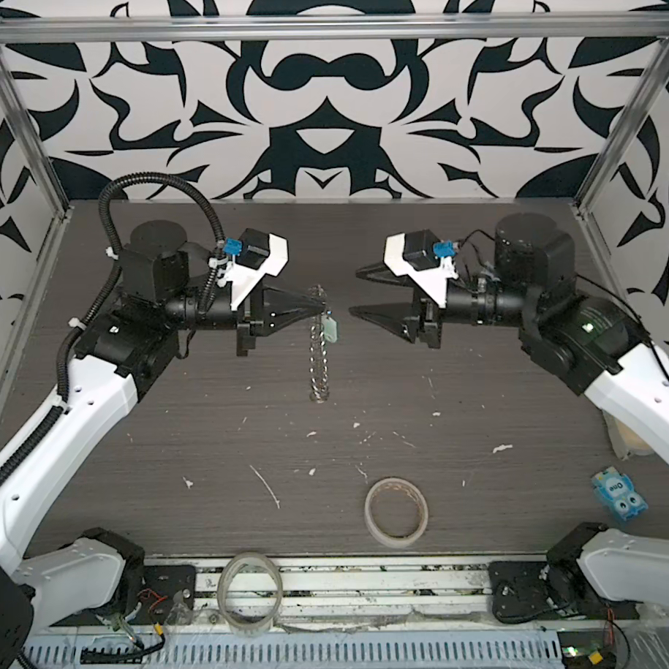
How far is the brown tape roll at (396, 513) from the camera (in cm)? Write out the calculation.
Edges: (363, 513), (428, 513)
Actual span: about 10.0 cm
Span in the image = 428 - 363 = 65 px
Focal length: about 550 px
Distance from the camera = focal length * actual span / span in the image = 550 * 10.0 / 65 = 84.6 cm
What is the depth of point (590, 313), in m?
0.517
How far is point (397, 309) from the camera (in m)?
0.582
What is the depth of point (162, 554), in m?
0.793
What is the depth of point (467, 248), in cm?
56.5
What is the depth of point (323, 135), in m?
1.147
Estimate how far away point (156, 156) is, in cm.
117.2
